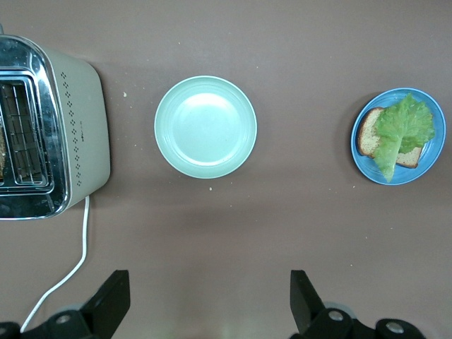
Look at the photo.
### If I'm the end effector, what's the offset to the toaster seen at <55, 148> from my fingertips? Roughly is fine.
23cm left, 8cm up and 21cm forward to get there.

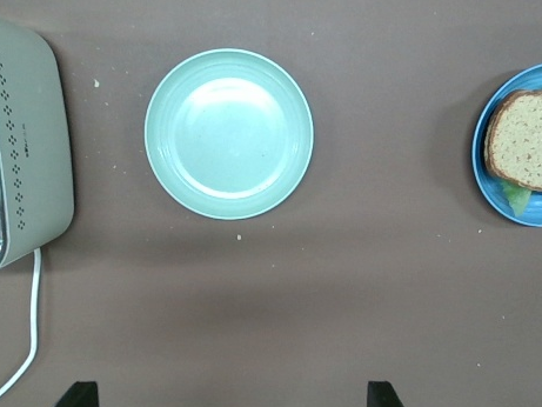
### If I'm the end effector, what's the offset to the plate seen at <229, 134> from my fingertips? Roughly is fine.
3cm left, 13cm up and 40cm forward to get there.

